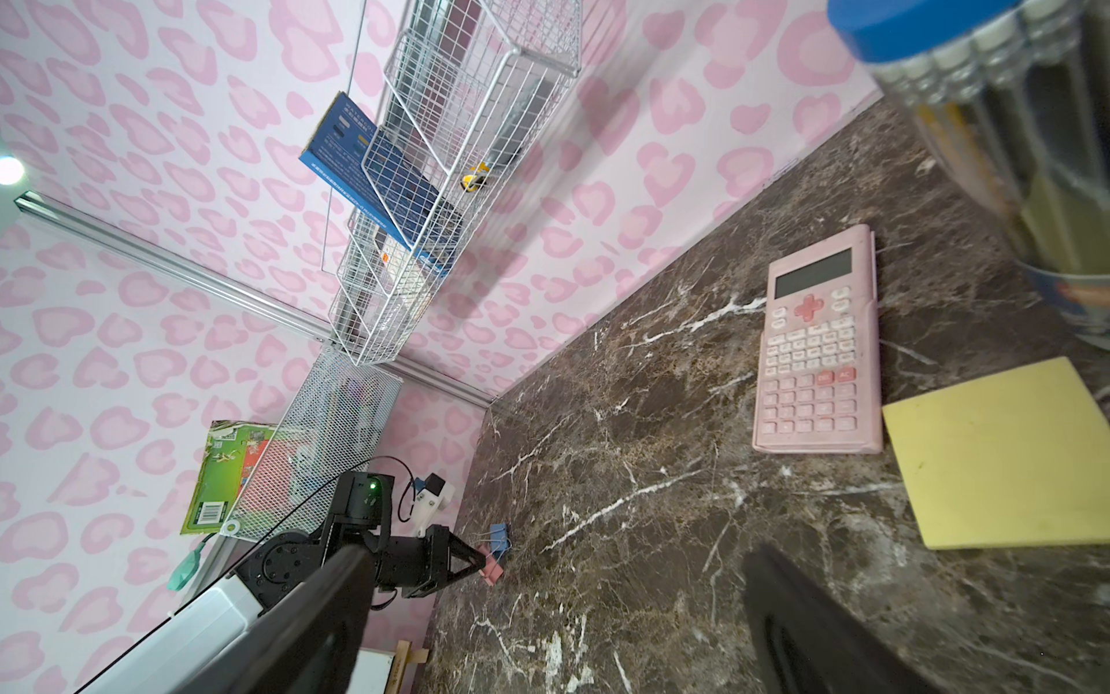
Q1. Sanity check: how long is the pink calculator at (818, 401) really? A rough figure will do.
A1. 6in

